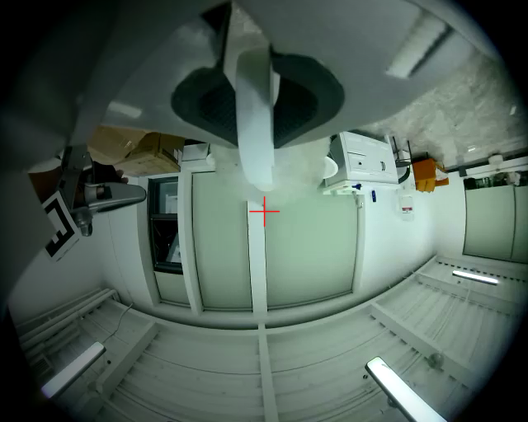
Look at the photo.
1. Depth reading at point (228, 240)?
160 centimetres.
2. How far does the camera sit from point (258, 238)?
149 centimetres.
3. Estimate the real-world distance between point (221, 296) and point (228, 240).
87 centimetres.
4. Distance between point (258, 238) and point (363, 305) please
206 centimetres.
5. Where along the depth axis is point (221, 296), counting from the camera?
156 centimetres.
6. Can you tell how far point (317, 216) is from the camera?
168 centimetres.
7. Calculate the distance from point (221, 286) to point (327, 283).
160 centimetres.
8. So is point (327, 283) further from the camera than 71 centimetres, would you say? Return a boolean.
True
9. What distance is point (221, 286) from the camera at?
156 centimetres.
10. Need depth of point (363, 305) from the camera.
138 centimetres.
